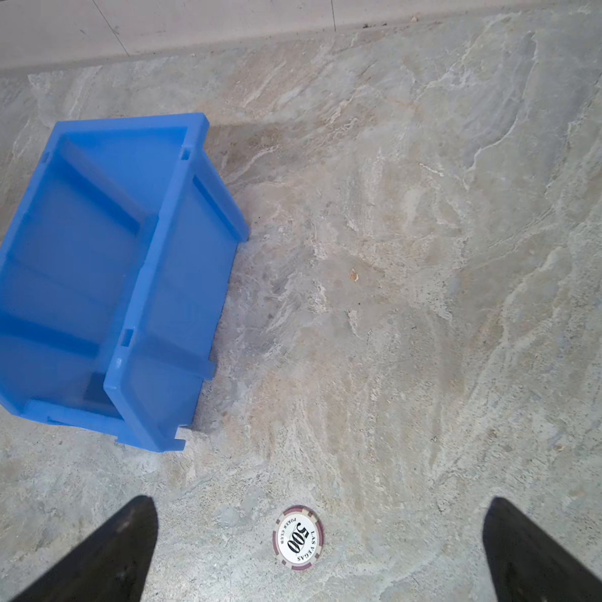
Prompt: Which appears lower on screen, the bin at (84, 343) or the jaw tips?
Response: The jaw tips

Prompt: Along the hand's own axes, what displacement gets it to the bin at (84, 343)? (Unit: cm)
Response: 24.0 left; 9.3 down; 22.6 forward

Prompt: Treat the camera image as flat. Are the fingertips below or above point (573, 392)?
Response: Below

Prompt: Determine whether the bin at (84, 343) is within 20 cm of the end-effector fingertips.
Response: No

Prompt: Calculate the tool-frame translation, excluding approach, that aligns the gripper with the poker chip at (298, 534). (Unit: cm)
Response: 1.8 left; 17.2 down

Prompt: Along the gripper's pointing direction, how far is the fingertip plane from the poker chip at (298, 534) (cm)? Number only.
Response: 9.8

